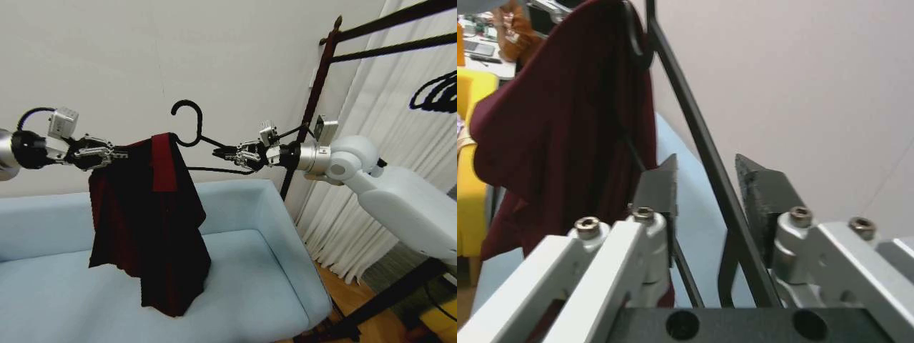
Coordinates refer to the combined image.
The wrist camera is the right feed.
Is point column 468, row 178 out past 74 inches from the camera? (yes/no)
No.
